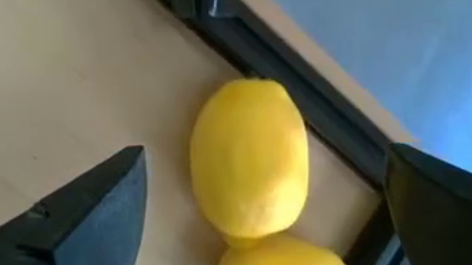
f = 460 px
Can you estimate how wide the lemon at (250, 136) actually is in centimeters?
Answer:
4.9 centimeters
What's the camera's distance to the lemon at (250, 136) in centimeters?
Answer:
18.3 centimeters
